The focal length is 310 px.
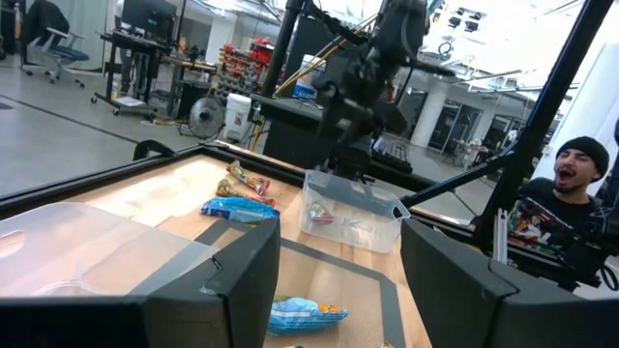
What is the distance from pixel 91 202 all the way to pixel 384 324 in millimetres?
472

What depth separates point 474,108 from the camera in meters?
4.114

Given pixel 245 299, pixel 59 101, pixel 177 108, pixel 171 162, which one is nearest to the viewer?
pixel 245 299

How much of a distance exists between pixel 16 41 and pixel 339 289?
5411 mm

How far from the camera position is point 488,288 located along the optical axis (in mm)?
61

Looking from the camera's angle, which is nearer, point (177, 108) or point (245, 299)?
point (245, 299)

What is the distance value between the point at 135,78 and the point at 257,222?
161.35 inches

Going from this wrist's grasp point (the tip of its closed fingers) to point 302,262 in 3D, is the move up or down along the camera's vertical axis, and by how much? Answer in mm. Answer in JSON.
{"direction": "down", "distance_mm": 114}

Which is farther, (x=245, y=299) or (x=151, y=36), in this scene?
(x=151, y=36)

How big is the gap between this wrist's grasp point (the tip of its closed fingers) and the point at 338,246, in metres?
0.464

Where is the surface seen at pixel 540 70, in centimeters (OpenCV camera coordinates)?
(300.6, -141.1, 408.7)

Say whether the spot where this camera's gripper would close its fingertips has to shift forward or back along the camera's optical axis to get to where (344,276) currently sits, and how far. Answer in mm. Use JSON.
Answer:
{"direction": "forward", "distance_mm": 372}

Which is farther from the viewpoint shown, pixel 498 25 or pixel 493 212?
pixel 498 25

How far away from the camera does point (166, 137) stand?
9.866 feet

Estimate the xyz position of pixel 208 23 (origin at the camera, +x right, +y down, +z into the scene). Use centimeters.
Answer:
(-139.3, -205.8, 417.5)

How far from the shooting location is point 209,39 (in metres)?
4.233

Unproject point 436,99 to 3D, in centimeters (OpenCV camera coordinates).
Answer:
(164.9, -103.3, 413.8)

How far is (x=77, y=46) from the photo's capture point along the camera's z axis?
156.75 inches

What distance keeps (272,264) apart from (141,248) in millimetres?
372

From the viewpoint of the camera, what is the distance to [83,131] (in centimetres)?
262.3

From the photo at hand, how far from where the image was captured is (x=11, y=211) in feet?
1.308

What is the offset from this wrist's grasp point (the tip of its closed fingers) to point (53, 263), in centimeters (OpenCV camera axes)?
(-29.2, 7.5, 22.8)

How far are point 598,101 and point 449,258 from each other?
12.210ft

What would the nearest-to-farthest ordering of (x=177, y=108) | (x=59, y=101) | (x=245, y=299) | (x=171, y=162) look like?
1. (x=245, y=299)
2. (x=171, y=162)
3. (x=59, y=101)
4. (x=177, y=108)

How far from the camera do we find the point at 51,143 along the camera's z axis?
2.300 m

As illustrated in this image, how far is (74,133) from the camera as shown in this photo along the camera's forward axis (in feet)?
8.334

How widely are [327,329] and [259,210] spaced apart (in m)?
0.250
